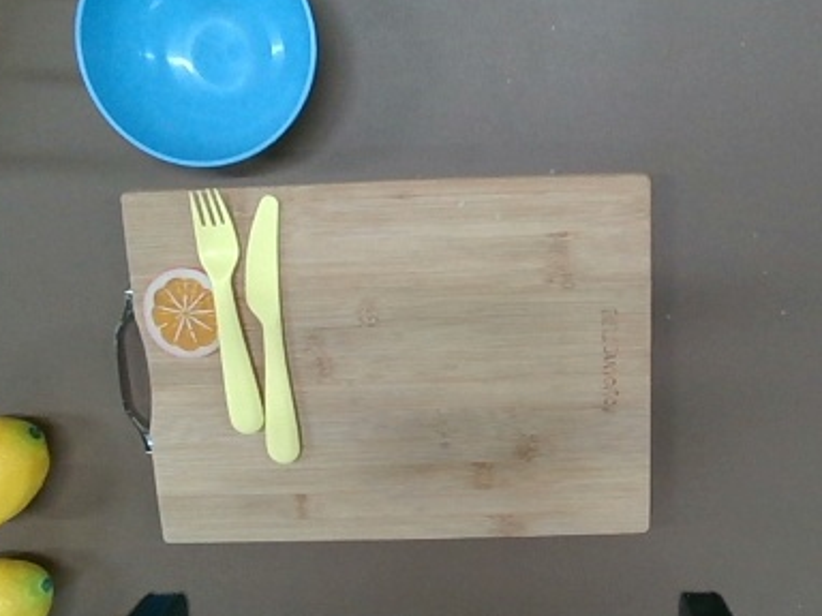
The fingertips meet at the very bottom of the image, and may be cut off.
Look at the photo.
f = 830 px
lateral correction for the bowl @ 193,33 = Left by 17 cm.
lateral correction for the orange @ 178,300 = Left by 19 cm.
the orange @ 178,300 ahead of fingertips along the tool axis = 36 cm.
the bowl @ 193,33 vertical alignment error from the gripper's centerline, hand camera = Up by 19 cm.
